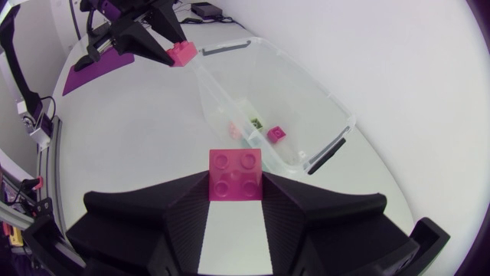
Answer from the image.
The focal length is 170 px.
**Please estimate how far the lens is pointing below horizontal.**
56°

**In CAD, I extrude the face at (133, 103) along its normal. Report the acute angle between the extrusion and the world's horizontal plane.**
90°

